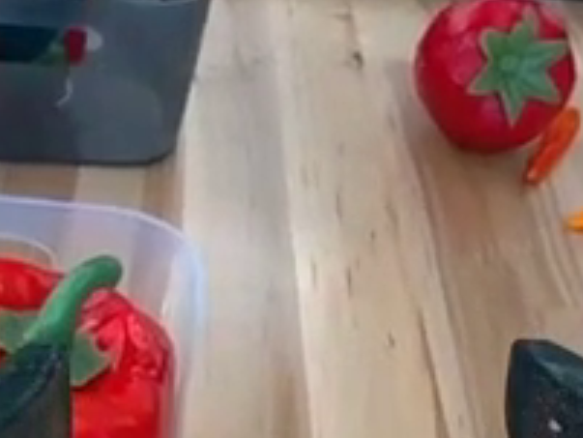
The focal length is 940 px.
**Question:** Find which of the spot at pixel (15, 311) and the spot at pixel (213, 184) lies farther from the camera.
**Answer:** the spot at pixel (213, 184)

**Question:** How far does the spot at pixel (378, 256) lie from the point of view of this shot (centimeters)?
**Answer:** 37.4 cm

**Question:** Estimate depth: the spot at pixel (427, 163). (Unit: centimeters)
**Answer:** 42.6 cm

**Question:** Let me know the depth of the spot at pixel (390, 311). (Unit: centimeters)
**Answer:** 35.2 cm

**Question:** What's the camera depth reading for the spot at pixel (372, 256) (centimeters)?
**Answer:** 37.3 cm

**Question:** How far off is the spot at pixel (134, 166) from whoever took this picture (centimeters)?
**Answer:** 39.1 cm

